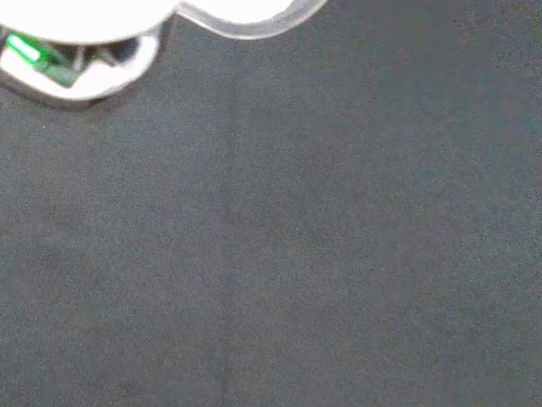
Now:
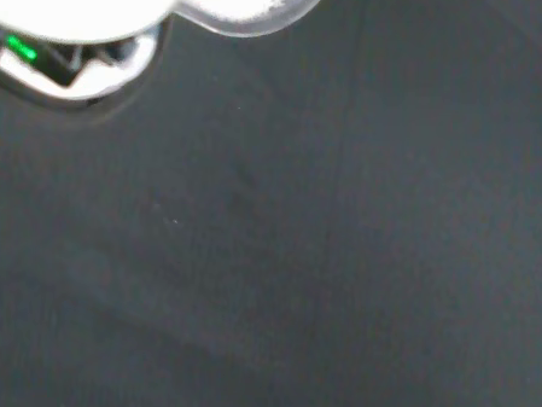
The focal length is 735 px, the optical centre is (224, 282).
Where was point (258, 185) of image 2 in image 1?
[94, 237]
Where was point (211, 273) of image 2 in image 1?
[20, 400]
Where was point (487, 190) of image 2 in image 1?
[493, 128]
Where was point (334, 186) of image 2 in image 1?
[230, 199]
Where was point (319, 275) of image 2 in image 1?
[225, 341]
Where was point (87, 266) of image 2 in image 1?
out of view
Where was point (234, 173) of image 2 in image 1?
[47, 232]
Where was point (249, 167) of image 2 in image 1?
[73, 215]
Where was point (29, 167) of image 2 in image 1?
out of view
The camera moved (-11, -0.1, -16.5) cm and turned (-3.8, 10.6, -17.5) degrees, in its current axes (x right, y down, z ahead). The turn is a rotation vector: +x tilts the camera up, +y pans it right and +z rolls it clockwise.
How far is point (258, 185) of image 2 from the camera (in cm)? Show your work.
In image 1: (94, 237)
Lens distortion: small
Without the rotation = (94, 237) rotated by (3.8, -10.6, 17.5) degrees = (-23, 124)
Parallax in x = -23 - 258 = -281 px
Pixels from centre = -23 - 224 = -247 px
Depth = (focal length × move right - pixels from centre × move ahead) / parallax = (735 × (-11) - (-247) × (-16.5)) / (-281) = (-8085 - 4075.5) / (-281) = -12160.5 / (-281) = 43.3 cm
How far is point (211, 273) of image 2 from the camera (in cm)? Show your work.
In image 1: (20, 400)
Lens distortion: small
Without the rotation = (20, 400) rotated by (3.8, -10.6, 17.5) degrees = (-154, 265)
Parallax in x = -154 - 211 = -365 px
Pixels from centre = -154 - 224 = -378 px
Depth = (focal length × move right - pixels from centre × move ahead) / parallax = (735 × (-11) - (-378) × (-16.5)) / (-365) = (-8085 - 6237) / (-365) = -14322 / (-365) = 39.2 cm
